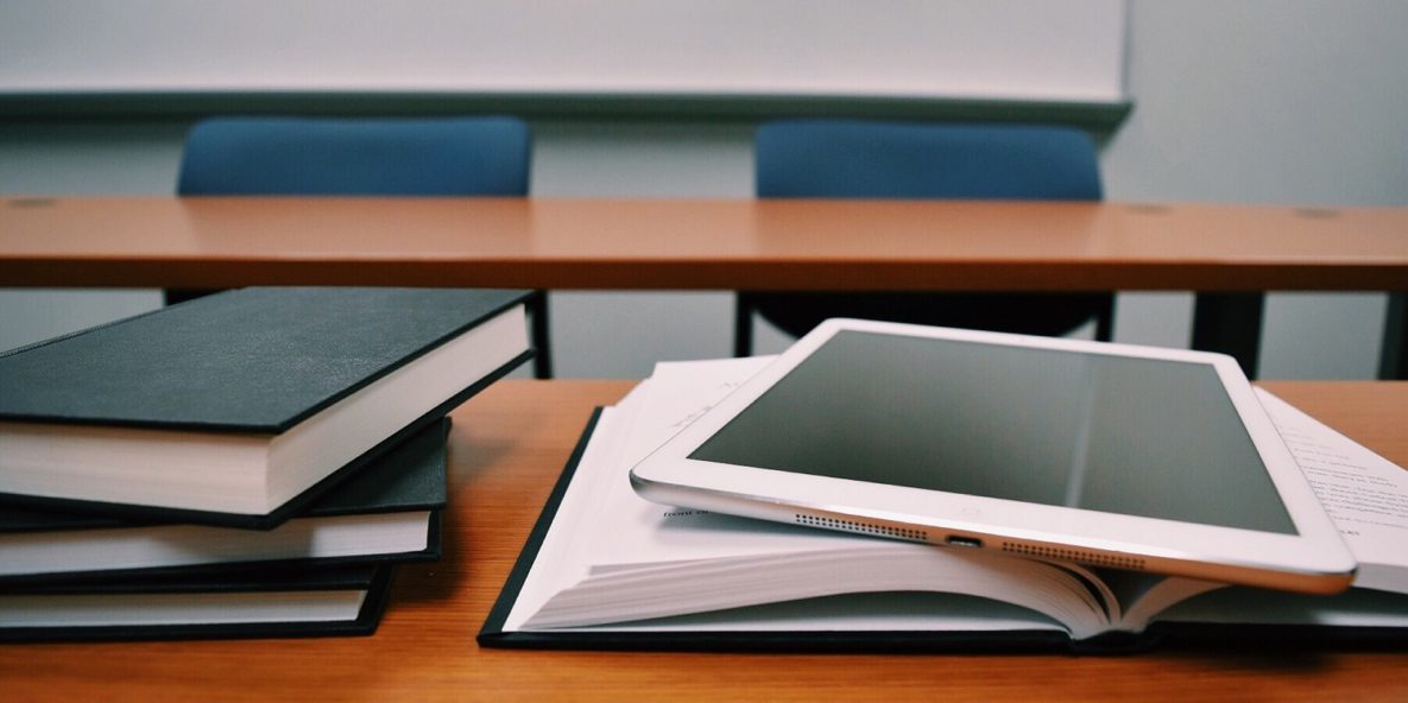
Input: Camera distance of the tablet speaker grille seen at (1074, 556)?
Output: 0.239 m
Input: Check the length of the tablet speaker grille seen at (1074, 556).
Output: 0.032 m
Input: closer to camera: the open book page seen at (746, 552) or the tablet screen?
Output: The open book page
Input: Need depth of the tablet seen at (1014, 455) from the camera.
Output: 0.281 m
